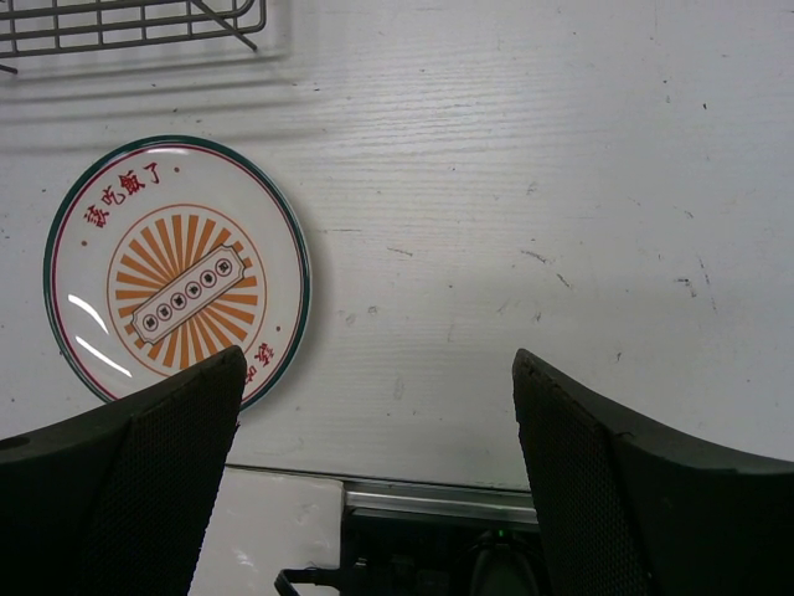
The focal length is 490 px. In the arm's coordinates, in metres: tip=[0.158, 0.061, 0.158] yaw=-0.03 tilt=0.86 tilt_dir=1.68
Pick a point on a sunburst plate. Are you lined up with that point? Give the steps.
Sunburst plate: pixel (178, 276)
Going straight down, the gripper lands at: (426, 322)
Offset right in the picture ≈ -0.161 m
Offset up in the picture ≈ 0.027 m
Picture right, in the arm's axes = (cos(yaw), sin(yaw)) = (cos(-0.03), sin(-0.03)) = (1.000, -0.030)
Picture up, in the arm's axes = (-sin(yaw), cos(yaw)) = (0.030, 1.000)
Move = offset right · picture right + offset up · picture up = -0.161 · (1.000, -0.030) + 0.027 · (0.030, 1.000) = (-0.160, 0.032) m
Goal = tip + move = (0.158, 0.061) + (-0.160, 0.032) = (-0.002, 0.093) m
Length of the move = √((-0.160)² + 0.032²) = 0.163 m
Lined up (within 0.02 m)? 0.163 ≥ 0.02, so no
